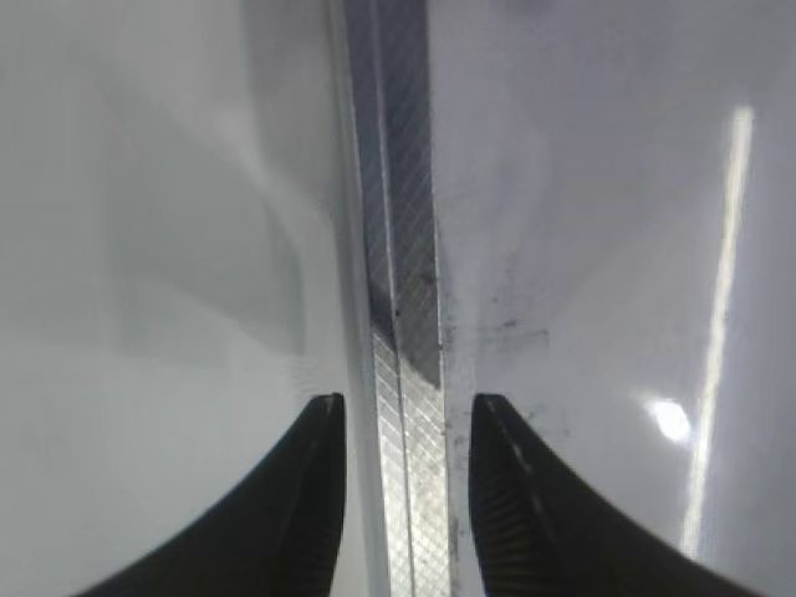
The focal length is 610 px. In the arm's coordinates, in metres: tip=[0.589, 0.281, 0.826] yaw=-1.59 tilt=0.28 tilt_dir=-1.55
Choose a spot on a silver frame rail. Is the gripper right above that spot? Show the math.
Silver frame rail: pixel (404, 310)
Going straight down, the gripper lands at: (386, 392)
Offset right in the picture ≈ 0.004 m
Offset up in the picture ≈ 0.019 m
Picture right, in the arm's axes = (cos(yaw), sin(yaw)) = (cos(-1.59), sin(-1.59)) = (-0.019, -1.000)
Picture up, in the arm's axes = (-sin(yaw), cos(yaw)) = (1.000, -0.019)
Move = offset right × picture right + offset up × picture up = 0.004 × (-0.019, -1.000) + 0.019 × (1.000, -0.019) = (0.019, -0.004) m
New position = tip + move = (0.589, 0.281) + (0.019, -0.004) = (0.608, 0.277) m
Length of the move = √(0.019² + (-0.004)²) = 0.019 m
Lined up (within 0.02 m)? 0.019 < 0.02, so yes
